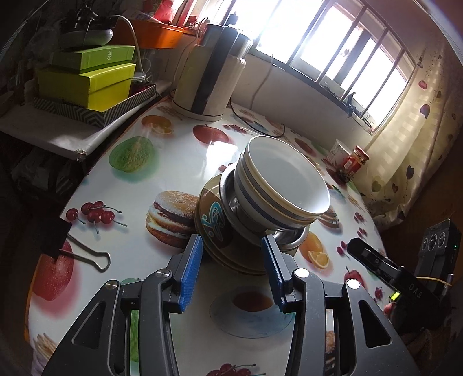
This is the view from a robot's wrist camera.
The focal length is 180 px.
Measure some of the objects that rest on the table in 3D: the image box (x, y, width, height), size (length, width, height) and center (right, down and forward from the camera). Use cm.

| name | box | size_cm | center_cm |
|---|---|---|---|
| brown plate | [194, 204, 69, 71] | [10.3, 2.2, 2.8] | [-1.5, 7.3, 19.1] |

